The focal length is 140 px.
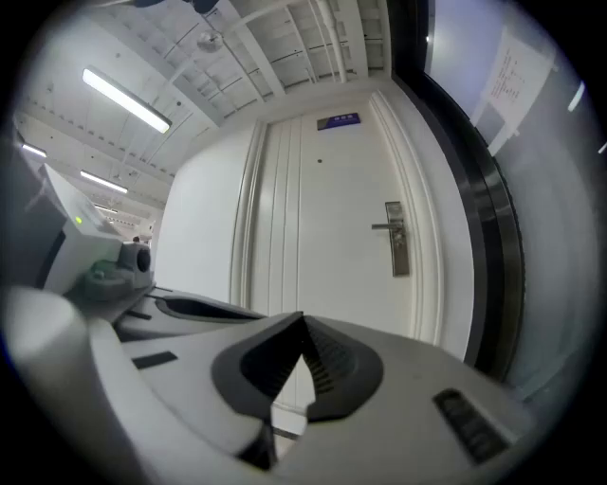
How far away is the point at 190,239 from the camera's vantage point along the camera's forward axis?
37.01 inches

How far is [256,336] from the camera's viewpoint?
0.213 feet

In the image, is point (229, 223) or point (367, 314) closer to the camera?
point (367, 314)

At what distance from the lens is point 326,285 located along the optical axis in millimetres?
616

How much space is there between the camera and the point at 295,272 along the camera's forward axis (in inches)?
26.50

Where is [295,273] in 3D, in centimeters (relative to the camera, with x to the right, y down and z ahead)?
(-3.7, 15.6, 67.2)

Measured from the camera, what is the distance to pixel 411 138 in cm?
56.9

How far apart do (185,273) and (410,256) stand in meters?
1.407

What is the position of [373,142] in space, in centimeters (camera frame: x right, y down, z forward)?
(41.1, -57.9, 68.8)

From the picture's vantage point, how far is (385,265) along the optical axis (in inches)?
21.89

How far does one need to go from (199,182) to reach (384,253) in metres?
1.513

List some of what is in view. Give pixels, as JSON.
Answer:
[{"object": "ceiling lights", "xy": [125, 100]}]

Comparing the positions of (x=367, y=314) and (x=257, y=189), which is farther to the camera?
(x=257, y=189)

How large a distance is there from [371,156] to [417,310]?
0.789 meters

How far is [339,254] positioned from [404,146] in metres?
0.676

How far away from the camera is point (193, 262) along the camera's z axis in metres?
0.870

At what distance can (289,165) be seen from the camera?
0.825 m

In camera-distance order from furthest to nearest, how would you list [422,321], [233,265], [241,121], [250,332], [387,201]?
[241,121] > [233,265] > [387,201] > [422,321] > [250,332]
